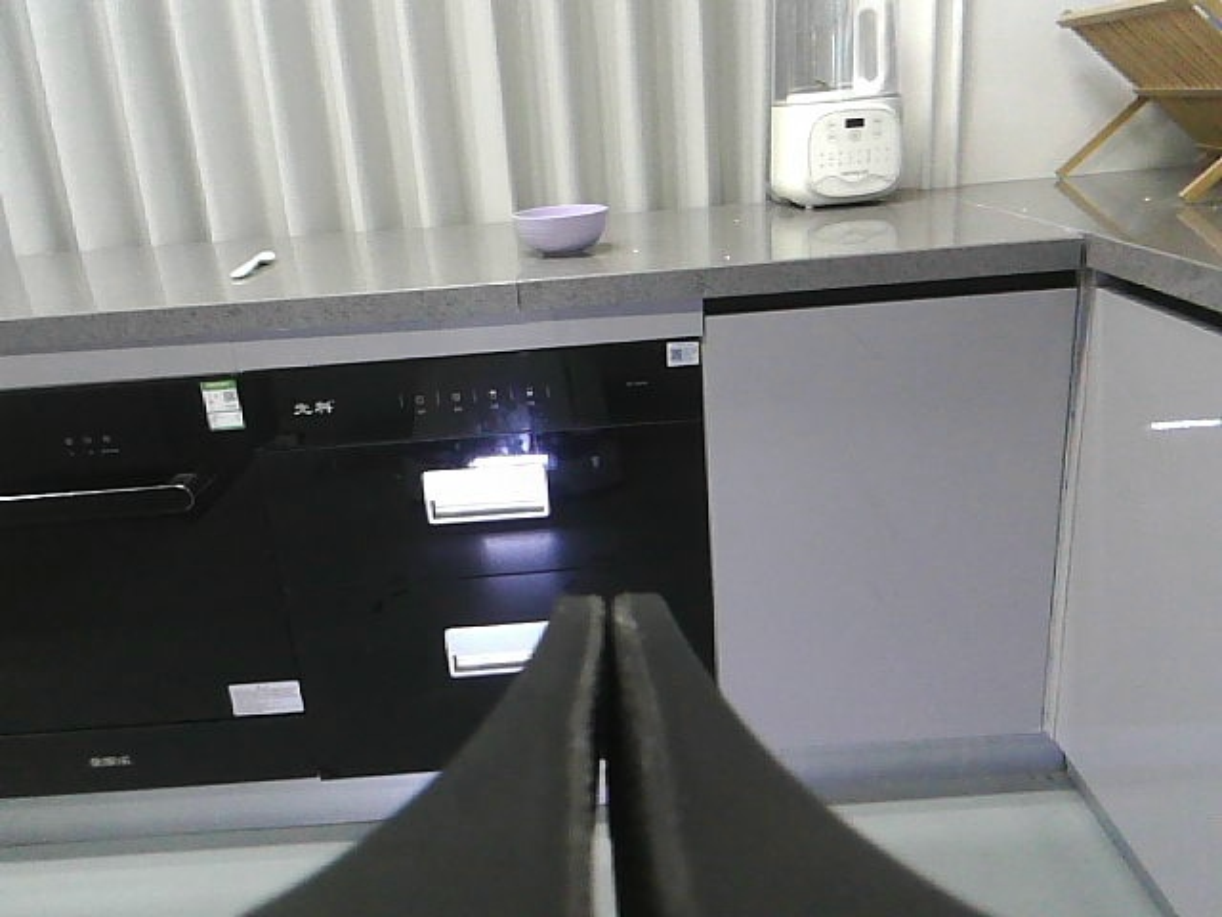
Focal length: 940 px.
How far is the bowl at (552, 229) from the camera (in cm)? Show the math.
True size ~ 11.5 cm
Endpoints: (518, 229), (602, 229)
Apparent size = 602 - 518 = 84 px
Distance = focal length * true size / apparent size = 940 * 11.5 / 84 = 128.7 cm
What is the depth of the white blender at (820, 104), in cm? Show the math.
True size ~ 20.7 cm
Endpoints: (772, 104), (900, 104)
Apparent size = 900 - 772 = 128 px
Distance = focal length * true size / apparent size = 940 * 20.7 / 128 = 152.0 cm
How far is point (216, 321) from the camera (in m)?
1.157
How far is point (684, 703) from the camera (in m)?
0.090
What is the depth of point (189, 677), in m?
1.360
